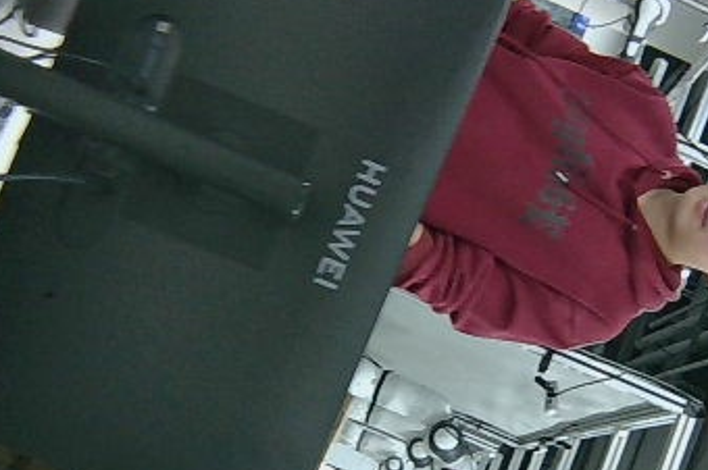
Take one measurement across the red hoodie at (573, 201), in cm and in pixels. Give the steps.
Actual size ≈ 48.5 cm
Opposite edges: (514, 339), (631, 66)
Size in pixels = √((631 − 514)² + (339 − 66)²) = 297 px
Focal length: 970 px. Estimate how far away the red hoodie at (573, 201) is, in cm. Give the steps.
Distance from the camera = focal length × actual size / size in pixels = 970 × 48.5 / 297 = 158.4 cm
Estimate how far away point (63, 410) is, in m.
0.765
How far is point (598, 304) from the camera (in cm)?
158.0
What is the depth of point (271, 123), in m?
0.764
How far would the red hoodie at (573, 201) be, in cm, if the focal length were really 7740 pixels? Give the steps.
Distance from the camera = focal length × actual size / size in pixels = 7740 × 48.5 / 297 = 1263.9 cm
